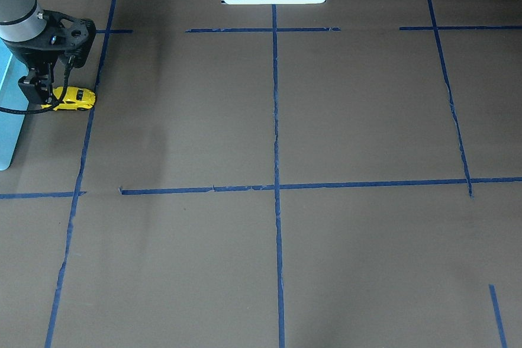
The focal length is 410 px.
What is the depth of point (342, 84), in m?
0.936
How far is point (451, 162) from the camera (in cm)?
87.3
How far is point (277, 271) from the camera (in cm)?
76.5
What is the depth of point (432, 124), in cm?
90.8
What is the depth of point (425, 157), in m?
0.879
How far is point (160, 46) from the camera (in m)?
0.963
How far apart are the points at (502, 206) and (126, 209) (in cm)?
75.7
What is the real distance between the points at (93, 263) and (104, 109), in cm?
32.4
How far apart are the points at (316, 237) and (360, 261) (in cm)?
9.4
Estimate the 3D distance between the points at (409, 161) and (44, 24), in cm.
70.9
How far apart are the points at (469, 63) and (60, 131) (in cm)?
93.4
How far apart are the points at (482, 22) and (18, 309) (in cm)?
116.4
